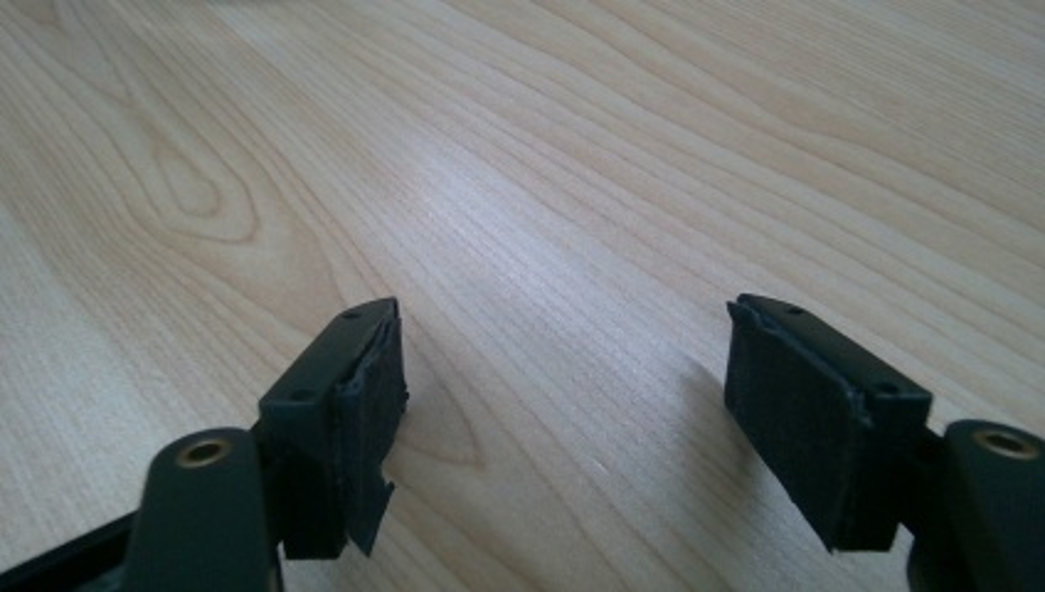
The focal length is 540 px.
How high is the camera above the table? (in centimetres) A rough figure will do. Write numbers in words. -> Ten centimetres
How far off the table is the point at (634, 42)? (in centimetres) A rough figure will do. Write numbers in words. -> Zero centimetres
